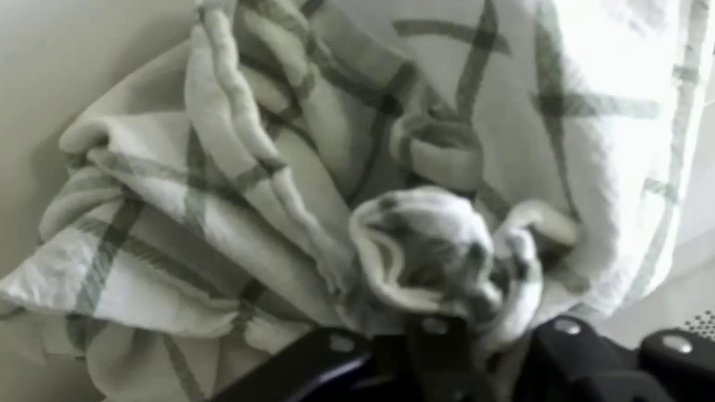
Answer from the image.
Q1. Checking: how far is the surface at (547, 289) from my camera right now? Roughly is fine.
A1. 13 centimeters

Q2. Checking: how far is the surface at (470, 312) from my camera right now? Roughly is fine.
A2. 13 centimeters

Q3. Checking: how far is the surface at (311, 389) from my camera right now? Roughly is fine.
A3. 11 centimeters

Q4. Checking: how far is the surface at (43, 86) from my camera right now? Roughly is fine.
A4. 18 centimeters

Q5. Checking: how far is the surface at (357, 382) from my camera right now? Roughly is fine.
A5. 11 centimeters

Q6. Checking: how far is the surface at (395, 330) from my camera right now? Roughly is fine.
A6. 14 centimeters

